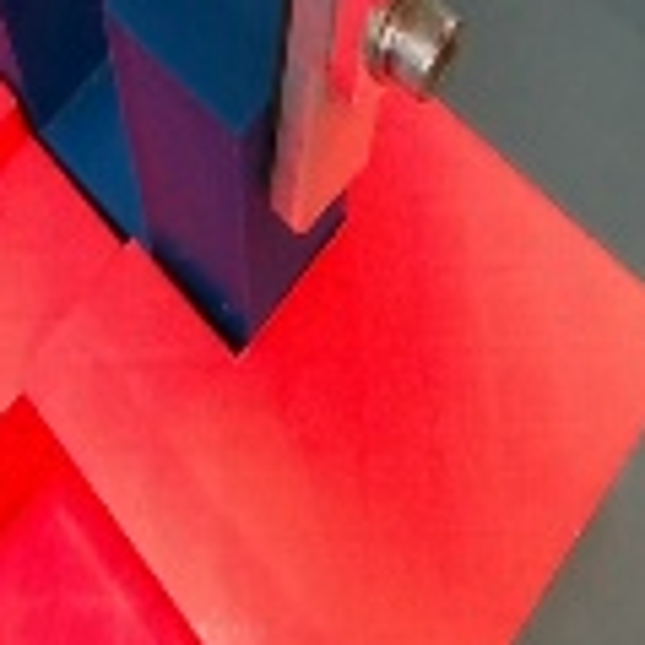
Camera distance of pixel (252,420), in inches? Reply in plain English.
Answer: Roughly 6.6 in.
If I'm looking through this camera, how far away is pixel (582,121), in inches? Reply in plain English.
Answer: That's 10.1 in.
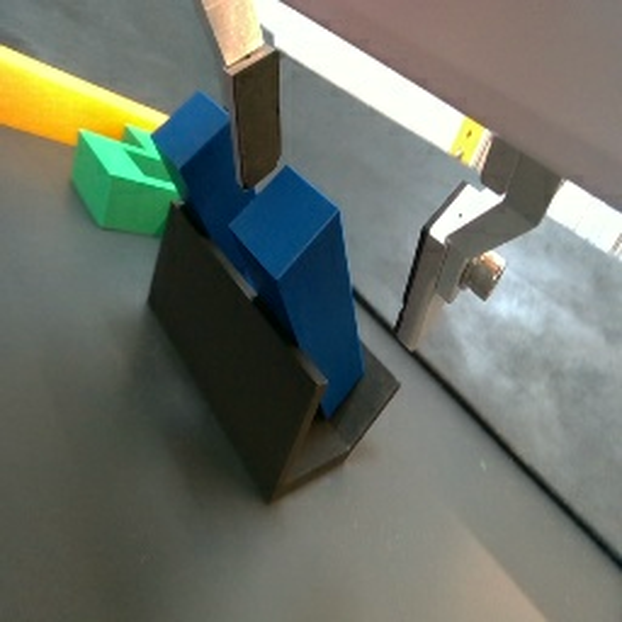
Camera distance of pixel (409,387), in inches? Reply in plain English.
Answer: Roughly 12.3 in.
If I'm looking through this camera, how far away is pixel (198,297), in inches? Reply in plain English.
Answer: That's 7.4 in.
